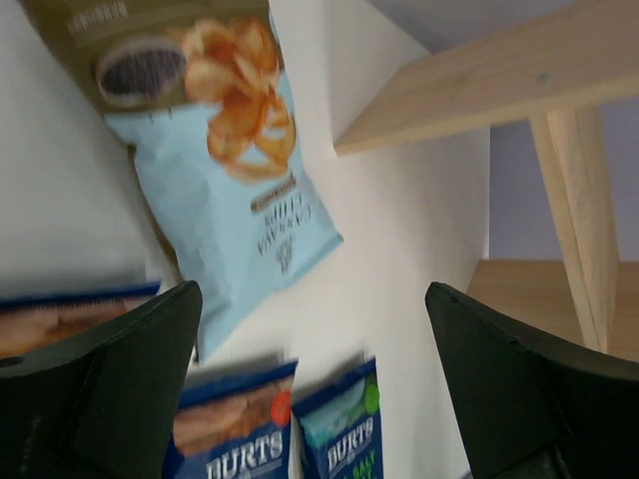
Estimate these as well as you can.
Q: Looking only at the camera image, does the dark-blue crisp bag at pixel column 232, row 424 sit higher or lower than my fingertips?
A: The dark-blue crisp bag at pixel column 232, row 424 is lower in the camera image.
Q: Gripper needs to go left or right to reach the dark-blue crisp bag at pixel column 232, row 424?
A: For the dark-blue crisp bag at pixel column 232, row 424, it's left.
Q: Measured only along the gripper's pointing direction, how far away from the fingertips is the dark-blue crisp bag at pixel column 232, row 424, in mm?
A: That'd be 8 mm.
